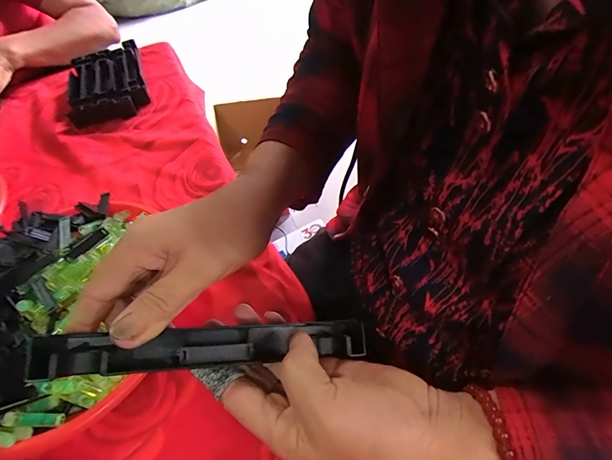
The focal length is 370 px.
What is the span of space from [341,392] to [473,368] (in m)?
0.140

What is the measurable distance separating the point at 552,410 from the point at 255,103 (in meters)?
1.349

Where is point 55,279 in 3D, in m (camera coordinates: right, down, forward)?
(-0.236, 0.046, 0.347)

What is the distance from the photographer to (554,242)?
158 millimetres

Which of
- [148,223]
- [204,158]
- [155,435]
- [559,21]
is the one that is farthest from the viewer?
[204,158]

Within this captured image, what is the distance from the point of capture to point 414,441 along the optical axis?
0.189m

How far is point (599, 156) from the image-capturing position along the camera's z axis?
14.1cm

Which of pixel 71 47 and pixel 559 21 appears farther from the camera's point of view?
pixel 71 47

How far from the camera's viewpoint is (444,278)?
0.269 m

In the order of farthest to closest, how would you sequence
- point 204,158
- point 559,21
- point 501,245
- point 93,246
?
point 204,158, point 93,246, point 501,245, point 559,21

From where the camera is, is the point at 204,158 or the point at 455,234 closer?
the point at 455,234

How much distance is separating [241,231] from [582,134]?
6.87 inches

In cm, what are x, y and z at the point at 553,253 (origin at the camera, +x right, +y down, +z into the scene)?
(10.7, 1.0, 16.0)

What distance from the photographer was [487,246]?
0.682 feet

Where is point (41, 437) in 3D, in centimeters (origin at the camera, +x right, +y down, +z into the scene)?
(-20.1, 15.7, 27.9)

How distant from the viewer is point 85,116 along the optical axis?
56.5cm

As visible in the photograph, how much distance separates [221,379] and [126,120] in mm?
495

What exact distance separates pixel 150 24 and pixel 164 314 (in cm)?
278.5

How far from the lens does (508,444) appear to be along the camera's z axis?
18.8 cm

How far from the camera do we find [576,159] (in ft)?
0.495

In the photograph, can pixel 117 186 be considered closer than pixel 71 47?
Yes

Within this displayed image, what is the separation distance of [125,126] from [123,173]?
0.381 ft

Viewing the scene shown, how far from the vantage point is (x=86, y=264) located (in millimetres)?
351
